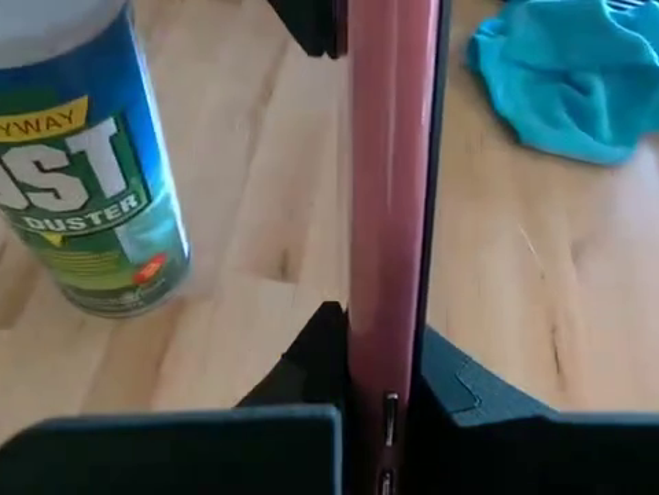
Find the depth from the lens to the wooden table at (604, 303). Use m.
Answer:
roughly 0.278 meters
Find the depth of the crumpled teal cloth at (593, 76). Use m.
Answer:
roughly 0.339 meters
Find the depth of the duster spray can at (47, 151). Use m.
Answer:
roughly 0.130 meters
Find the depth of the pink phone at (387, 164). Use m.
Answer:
roughly 0.063 meters
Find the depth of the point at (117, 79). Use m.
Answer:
roughly 0.131 meters
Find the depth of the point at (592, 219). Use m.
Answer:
roughly 0.311 meters
